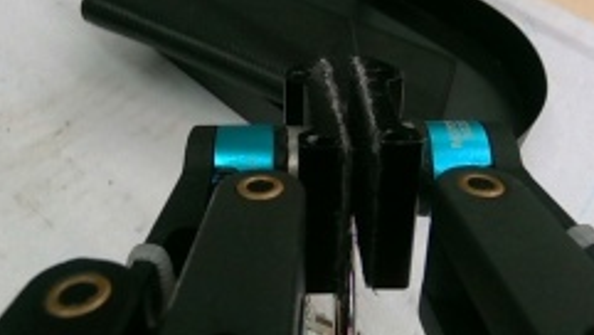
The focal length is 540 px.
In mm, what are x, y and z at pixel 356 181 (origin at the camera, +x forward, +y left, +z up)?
(91, -10, -2)

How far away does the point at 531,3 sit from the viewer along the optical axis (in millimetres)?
372

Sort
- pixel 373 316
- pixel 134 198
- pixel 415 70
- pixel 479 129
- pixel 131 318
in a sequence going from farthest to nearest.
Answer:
pixel 415 70, pixel 134 198, pixel 373 316, pixel 479 129, pixel 131 318

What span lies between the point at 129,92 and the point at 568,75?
266 mm

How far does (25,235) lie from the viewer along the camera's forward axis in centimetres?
24.4

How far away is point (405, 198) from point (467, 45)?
0.276 m

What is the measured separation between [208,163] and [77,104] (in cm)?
23.5

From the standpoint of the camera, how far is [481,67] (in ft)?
1.069

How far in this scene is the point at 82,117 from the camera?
11.37 inches

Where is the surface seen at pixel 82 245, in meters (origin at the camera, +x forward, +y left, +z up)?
(0.243, 0.096, -0.035)

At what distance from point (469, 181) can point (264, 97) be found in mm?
192

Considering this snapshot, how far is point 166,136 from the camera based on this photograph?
28.3 centimetres

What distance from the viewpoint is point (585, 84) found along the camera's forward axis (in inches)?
12.83

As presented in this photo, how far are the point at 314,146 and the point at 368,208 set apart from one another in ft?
0.047

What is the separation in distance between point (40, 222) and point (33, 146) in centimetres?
4.8

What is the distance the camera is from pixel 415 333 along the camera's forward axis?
227 millimetres

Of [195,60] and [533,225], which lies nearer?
[533,225]

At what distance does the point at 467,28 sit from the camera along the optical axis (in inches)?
13.13

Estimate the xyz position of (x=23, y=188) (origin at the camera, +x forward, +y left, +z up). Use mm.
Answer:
(259, 132, -10)

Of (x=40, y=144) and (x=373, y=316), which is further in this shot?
(x=40, y=144)

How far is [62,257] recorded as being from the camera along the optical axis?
9.38 inches

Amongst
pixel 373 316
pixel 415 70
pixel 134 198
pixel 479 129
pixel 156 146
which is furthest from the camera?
pixel 415 70
